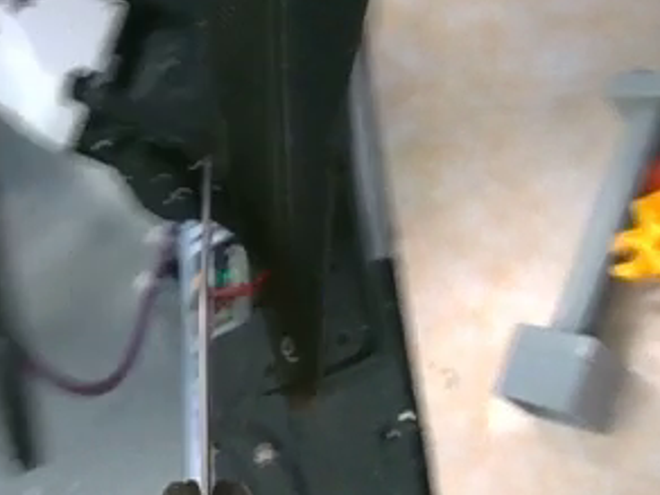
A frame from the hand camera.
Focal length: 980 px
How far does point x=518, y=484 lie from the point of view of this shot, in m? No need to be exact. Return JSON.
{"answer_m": 0.38}
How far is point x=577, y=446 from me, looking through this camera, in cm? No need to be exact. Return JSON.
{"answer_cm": 38}
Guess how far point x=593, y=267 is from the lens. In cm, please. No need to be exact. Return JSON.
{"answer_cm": 38}
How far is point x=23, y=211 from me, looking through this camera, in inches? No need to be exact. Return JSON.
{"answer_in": 27}
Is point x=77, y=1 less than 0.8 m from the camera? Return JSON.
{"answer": true}
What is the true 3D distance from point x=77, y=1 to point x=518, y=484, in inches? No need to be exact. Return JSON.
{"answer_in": 10}
